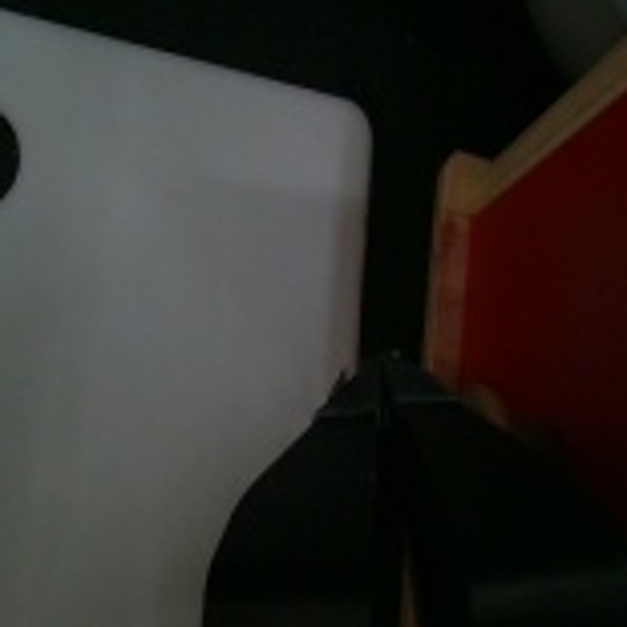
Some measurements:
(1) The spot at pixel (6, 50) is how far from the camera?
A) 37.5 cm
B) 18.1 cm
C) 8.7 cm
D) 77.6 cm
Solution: B
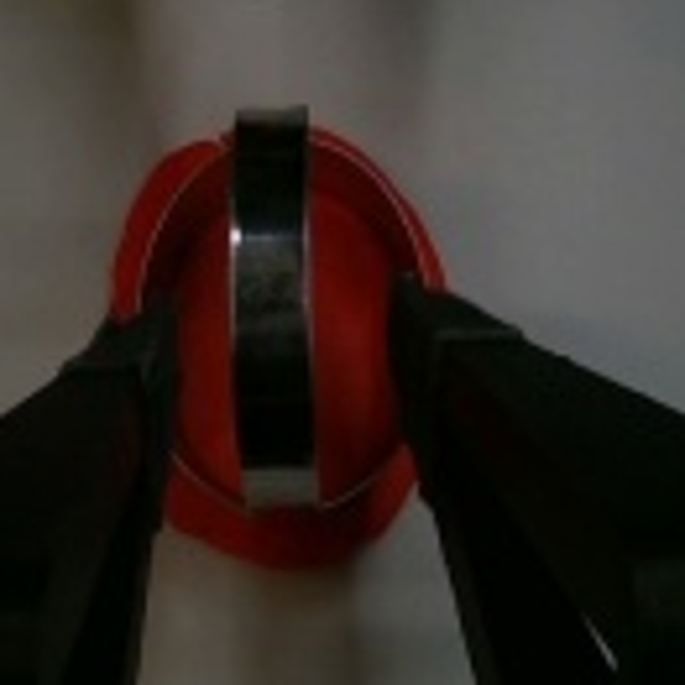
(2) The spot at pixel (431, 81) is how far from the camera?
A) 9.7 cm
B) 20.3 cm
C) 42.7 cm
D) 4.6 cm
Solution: B
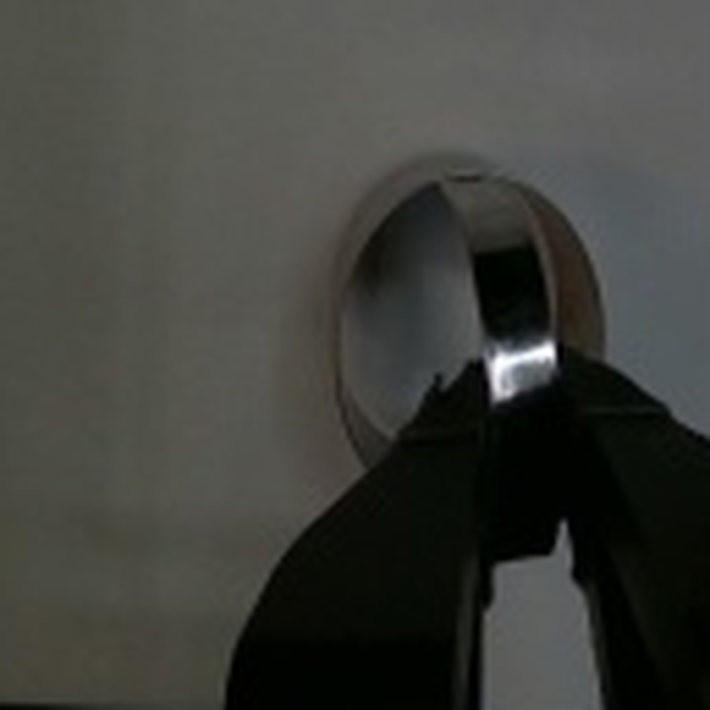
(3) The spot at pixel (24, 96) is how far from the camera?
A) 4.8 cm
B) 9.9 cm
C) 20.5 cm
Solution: C
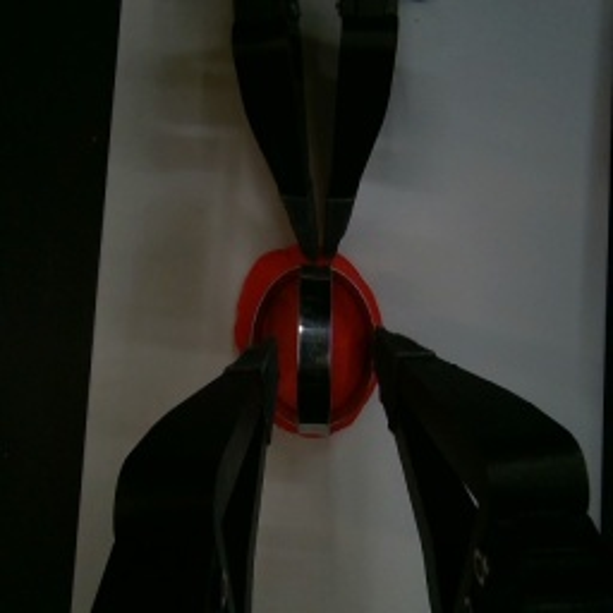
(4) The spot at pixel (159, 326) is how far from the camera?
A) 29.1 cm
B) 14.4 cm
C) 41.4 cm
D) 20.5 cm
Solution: D
